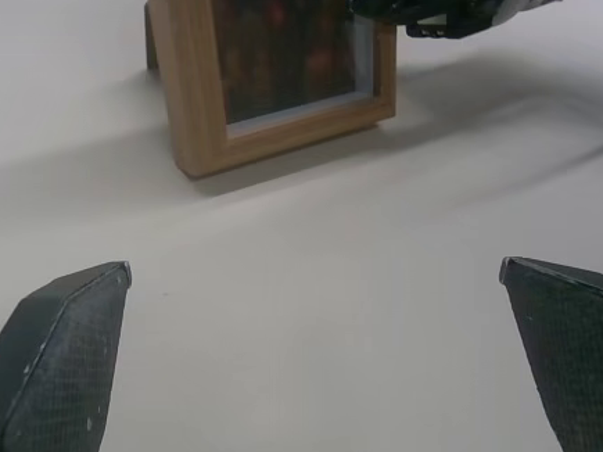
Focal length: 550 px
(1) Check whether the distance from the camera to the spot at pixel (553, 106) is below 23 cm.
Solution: No.
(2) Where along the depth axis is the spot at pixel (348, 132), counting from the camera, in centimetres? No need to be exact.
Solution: About 29 cm.
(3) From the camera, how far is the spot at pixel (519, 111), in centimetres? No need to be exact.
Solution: Roughly 32 cm from the viewpoint.
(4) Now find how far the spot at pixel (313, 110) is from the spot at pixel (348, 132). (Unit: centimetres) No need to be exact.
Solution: Around 3 cm, point to point.
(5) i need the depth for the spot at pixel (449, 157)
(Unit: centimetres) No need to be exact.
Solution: 28 cm, roughly.
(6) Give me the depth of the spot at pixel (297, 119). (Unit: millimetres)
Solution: Its depth is about 257 mm.
